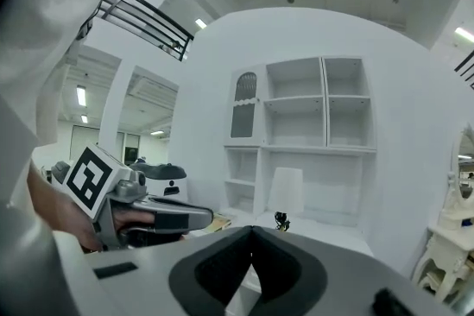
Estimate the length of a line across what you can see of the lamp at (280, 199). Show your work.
Actual size ~ 13.9 cm
Endpoints: (268, 199), (302, 199)
Apparent size = 302 - 268 = 34 px
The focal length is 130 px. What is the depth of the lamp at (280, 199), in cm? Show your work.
Distance from the camera = focal length * actual size / apparent size = 130 * 13.9 / 34 = 53.1 cm
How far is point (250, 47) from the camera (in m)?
1.224
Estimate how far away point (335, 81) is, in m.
0.859
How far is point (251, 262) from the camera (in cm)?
9.9
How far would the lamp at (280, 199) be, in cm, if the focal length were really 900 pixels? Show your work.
Distance from the camera = focal length * actual size / apparent size = 900 * 13.9 / 34 = 367.9 cm
